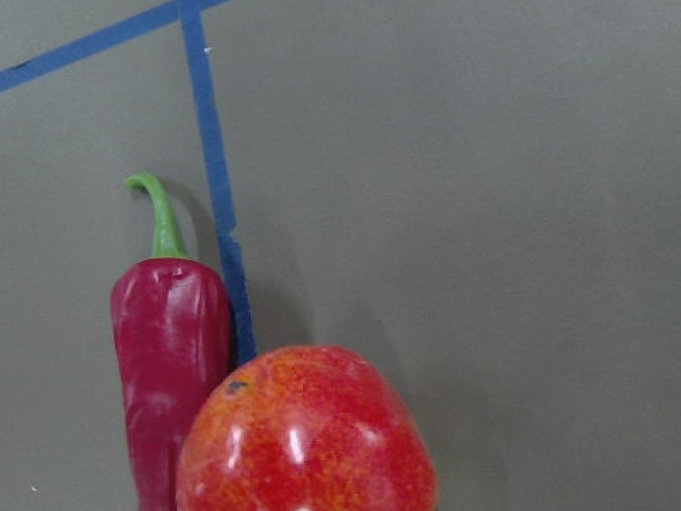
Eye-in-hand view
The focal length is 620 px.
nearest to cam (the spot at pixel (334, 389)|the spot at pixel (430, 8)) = the spot at pixel (334, 389)
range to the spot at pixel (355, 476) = 0.165 m
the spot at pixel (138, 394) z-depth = 0.225 m
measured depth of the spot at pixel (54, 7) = 0.303 m
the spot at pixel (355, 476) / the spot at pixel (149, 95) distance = 0.195 m
